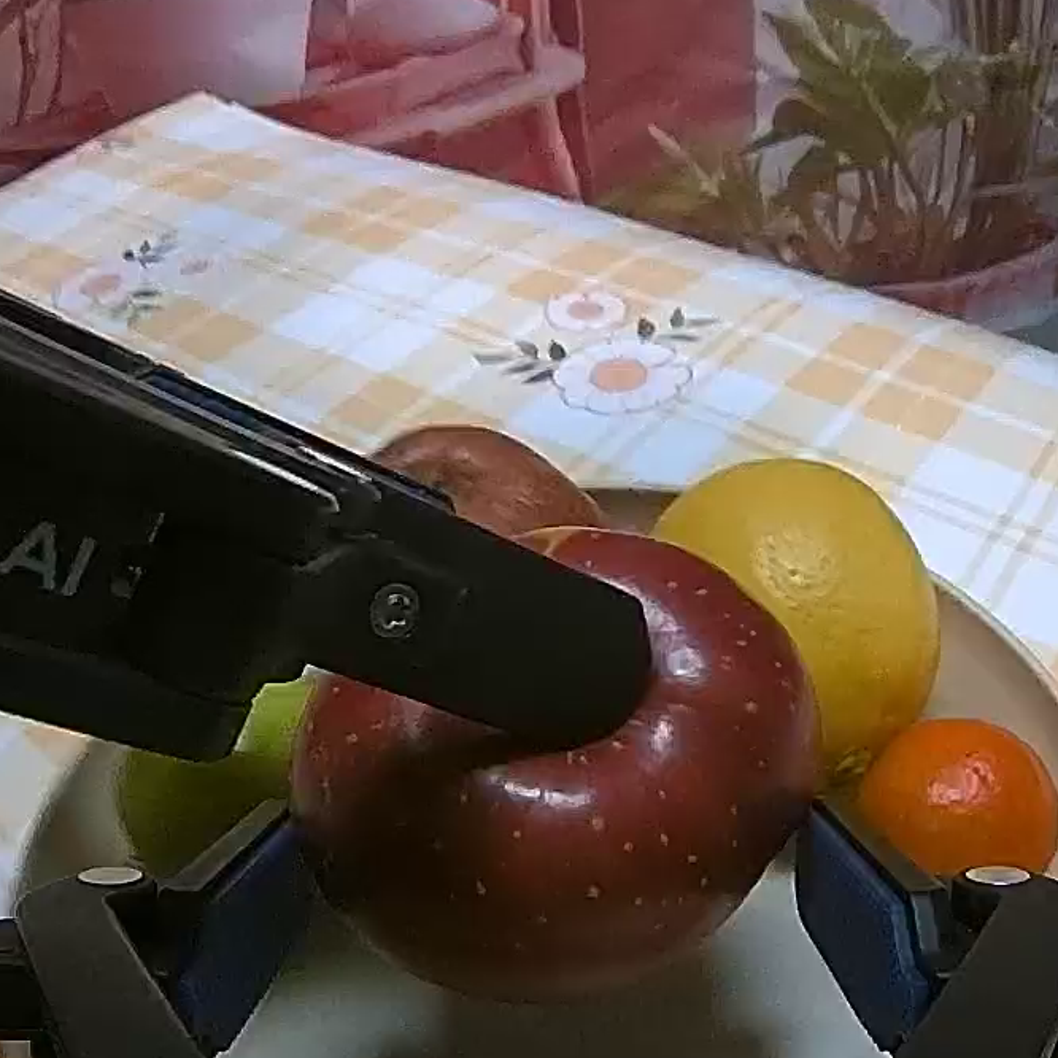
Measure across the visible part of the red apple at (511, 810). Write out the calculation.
Physical span ≈ 5.7 cm
Edges: (349, 918), (783, 630)
Apparent span = √((783 − 349)² + (918 − 630)²) = 521 px
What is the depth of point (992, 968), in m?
0.079
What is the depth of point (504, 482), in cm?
21.3
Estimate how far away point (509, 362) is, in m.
0.354
